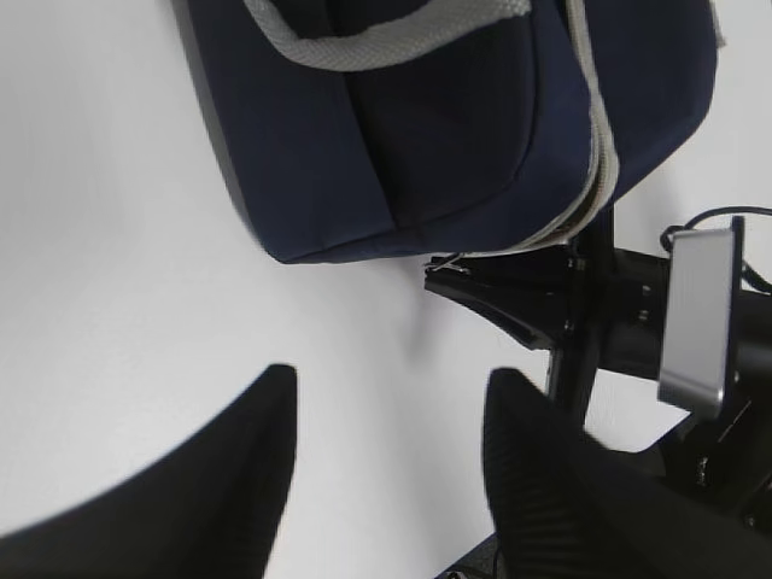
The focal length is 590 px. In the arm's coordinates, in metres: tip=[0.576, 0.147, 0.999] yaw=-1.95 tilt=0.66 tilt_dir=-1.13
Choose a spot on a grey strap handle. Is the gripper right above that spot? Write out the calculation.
Grey strap handle: pixel (392, 42)
Spot straight below the gripper: (197, 362)
Offset right in the picture: about 0.030 m
Offset up in the picture: about 0.114 m
Picture right, in the arm's axes = (cos(yaw), sin(yaw)) = (cos(-1.95), sin(-1.95)) = (-0.370, -0.929)
Picture up, in the arm's axes = (-sin(yaw), cos(yaw)) = (0.929, -0.370)
Move = offset right * picture right + offset up * picture up = 0.030 * (-0.370, -0.929) + 0.114 * (0.929, -0.370) = (0.095, -0.070) m
New position = tip + move = (0.576, 0.147) + (0.095, -0.070) = (0.671, 0.077) m
Distance to move = sqrt(0.095^2 + (-0.070)^2) = 0.118 m
Lined up (within 0.02 m)? 0.118 >= 0.02, so no
